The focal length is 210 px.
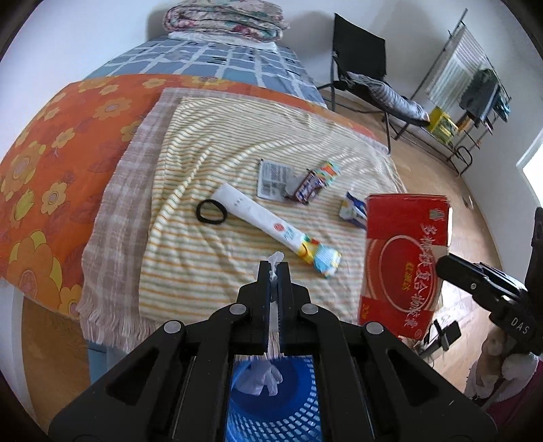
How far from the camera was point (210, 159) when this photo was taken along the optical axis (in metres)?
0.313

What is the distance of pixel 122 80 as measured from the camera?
412 mm

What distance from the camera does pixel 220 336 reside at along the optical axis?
6.3 centimetres

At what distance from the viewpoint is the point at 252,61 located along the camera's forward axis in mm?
789

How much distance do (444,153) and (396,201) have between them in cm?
307.3

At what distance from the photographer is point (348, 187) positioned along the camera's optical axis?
0.394 meters

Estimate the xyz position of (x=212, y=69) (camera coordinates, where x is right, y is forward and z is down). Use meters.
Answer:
(-0.222, 0.618, -0.538)

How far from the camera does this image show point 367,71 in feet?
3.947

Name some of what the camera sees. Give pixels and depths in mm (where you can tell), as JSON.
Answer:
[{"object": "black folding chair", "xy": [359, 57], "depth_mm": 1160}, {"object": "carton", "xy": [404, 261], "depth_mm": 148}, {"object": "striped blanket", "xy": [210, 149], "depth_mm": 326}, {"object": "blue mesh basket", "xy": [292, 411]}, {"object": "long white wrapper", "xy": [258, 214], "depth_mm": 274}, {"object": "black hair tie", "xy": [211, 211]}]

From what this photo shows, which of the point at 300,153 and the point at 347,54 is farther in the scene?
the point at 347,54

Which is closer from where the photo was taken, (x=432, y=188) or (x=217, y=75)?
(x=217, y=75)

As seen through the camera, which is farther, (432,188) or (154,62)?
(432,188)

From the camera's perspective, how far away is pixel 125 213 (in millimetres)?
227

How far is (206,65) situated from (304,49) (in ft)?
3.958

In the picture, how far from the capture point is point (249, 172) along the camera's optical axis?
0.326 metres

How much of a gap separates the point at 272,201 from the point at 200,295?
0.170 m

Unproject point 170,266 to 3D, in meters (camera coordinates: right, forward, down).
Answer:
(-0.117, 0.215, 0.059)

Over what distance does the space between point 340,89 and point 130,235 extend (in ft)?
4.095
